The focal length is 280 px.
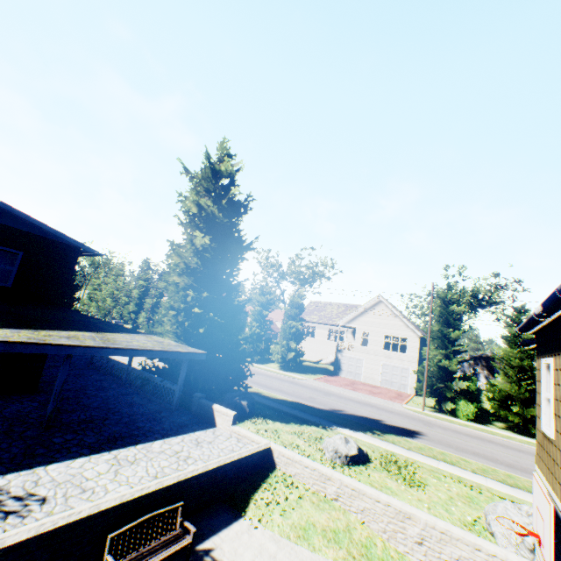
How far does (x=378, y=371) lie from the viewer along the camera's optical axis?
3478cm

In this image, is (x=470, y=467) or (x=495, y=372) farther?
(x=495, y=372)

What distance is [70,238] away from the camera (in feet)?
43.7

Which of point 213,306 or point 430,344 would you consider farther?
point 430,344

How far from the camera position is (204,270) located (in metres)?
15.4

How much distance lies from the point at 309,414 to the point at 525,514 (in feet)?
34.3

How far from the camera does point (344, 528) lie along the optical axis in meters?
8.39

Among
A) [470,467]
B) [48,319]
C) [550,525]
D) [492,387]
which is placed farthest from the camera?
[492,387]

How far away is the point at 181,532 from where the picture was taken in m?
6.82

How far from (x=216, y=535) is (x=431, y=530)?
588 centimetres

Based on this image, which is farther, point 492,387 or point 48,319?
point 492,387

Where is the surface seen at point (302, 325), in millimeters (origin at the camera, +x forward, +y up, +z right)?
(50438, -8117, 4019)

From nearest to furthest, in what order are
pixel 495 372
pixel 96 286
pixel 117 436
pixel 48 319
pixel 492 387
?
pixel 117 436, pixel 48 319, pixel 492 387, pixel 495 372, pixel 96 286

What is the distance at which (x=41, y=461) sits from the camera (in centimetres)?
775

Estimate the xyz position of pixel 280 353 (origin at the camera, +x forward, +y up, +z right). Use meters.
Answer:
(36.41, -9.50, 0.06)

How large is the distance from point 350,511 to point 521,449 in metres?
17.0

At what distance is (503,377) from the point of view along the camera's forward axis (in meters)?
24.7

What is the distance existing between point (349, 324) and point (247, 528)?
31956 millimetres

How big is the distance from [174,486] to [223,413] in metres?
5.17

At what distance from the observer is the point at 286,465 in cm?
1044

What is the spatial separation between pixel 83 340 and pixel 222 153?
12.0 meters

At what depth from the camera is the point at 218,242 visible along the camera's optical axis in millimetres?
16281

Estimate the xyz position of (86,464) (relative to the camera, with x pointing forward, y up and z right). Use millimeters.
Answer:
(8000, -5238, -5537)
